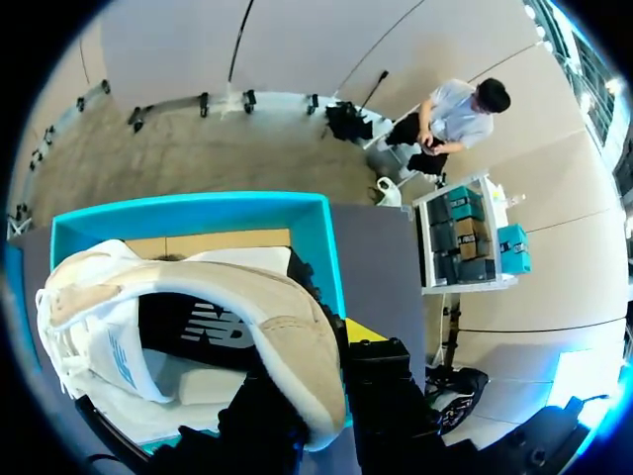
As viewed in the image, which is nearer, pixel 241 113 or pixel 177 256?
pixel 177 256

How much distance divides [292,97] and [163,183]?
1107mm

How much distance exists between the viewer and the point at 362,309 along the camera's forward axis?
0.40m

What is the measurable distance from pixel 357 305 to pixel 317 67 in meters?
1.41

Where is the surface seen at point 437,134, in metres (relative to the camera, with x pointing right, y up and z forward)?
(0.736, 0.751, 1.152)

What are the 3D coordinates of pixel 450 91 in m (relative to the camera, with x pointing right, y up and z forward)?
(0.751, 0.951, 0.880)

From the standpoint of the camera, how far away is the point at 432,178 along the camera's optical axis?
6.481ft

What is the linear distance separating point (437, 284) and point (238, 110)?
196.2 centimetres

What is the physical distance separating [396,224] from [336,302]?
323 millimetres

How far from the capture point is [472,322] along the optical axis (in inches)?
59.04

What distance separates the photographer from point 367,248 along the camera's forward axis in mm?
431

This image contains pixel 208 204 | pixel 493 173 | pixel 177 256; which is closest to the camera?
pixel 208 204

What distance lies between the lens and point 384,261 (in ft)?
1.46

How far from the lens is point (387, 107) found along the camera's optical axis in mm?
1498

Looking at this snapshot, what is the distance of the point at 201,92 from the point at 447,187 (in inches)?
74.55

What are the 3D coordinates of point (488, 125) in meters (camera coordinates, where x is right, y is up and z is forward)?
(1.006, 0.755, 0.881)

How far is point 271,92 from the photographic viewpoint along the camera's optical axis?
1151 millimetres

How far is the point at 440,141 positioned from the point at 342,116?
0.75 m

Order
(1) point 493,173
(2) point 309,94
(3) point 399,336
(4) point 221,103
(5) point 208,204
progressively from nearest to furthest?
(5) point 208,204
(3) point 399,336
(4) point 221,103
(2) point 309,94
(1) point 493,173

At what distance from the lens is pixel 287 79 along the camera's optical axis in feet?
3.48

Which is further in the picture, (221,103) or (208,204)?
(221,103)

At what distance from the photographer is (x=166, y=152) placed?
2.848 ft

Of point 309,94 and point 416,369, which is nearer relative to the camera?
point 416,369
